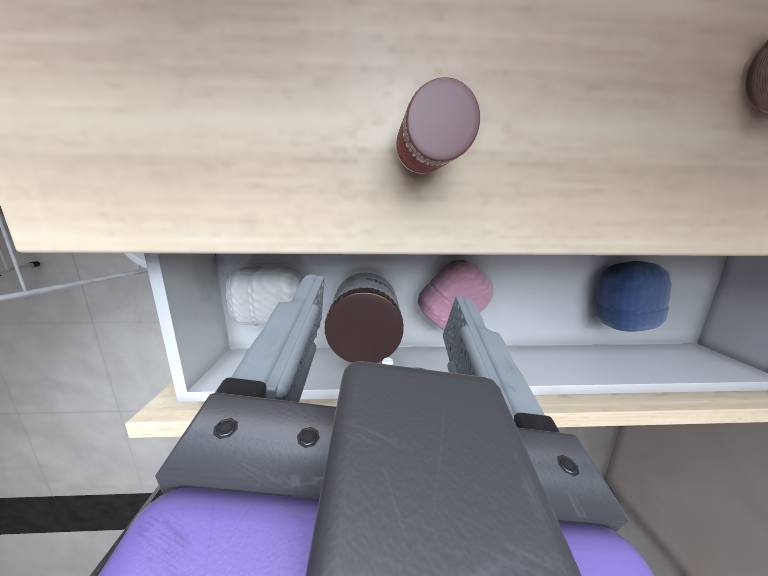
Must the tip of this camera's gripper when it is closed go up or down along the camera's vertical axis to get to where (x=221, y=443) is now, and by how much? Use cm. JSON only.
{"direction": "down", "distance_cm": 2.1}

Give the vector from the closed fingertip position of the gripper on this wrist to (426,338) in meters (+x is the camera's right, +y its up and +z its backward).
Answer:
(0.059, -0.061, -0.243)

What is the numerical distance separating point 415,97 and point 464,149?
0.109 feet

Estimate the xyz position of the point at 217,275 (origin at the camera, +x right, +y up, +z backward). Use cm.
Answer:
(-21.3, 1.6, -36.1)

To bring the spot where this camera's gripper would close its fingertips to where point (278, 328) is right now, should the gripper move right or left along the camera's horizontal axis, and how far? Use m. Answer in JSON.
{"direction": "left", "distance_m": 0.041}

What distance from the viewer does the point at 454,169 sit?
7.77 inches

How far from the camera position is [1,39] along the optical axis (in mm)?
166

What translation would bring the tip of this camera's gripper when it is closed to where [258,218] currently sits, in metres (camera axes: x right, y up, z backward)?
(-0.091, 0.060, -0.043)

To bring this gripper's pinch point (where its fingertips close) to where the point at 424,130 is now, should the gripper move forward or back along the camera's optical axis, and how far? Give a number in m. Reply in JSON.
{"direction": "back", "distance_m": 0.022}

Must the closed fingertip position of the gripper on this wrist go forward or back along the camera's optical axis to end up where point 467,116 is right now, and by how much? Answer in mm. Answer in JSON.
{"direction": "back", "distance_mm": 23}

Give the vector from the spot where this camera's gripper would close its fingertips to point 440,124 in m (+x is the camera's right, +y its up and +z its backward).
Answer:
(0.026, 0.089, 0.023)

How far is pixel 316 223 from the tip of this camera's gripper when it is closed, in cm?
8.9

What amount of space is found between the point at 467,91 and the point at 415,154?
35mm

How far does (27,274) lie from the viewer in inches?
39.39

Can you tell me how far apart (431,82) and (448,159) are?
0.034 m

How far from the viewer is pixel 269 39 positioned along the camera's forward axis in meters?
0.172

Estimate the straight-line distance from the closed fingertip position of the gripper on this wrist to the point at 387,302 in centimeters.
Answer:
12.0

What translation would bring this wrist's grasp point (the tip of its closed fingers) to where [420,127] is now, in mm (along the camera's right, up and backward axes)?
(16, 88, 23)

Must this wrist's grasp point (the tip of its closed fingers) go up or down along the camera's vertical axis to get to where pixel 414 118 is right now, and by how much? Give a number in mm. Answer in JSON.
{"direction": "up", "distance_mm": 92}

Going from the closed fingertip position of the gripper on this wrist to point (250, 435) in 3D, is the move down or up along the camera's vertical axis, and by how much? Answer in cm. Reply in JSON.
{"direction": "down", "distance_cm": 2.1}
